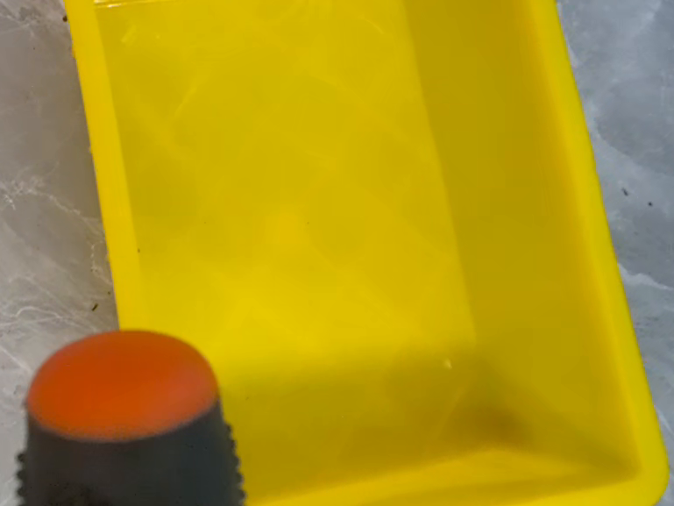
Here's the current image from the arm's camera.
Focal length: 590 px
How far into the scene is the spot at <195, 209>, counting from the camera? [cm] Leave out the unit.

26.4

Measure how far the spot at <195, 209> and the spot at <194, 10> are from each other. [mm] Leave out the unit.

89

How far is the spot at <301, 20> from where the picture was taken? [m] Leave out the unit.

0.302

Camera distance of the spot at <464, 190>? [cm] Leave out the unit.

30.2

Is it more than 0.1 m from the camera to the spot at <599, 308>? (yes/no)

yes

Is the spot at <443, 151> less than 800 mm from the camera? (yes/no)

yes

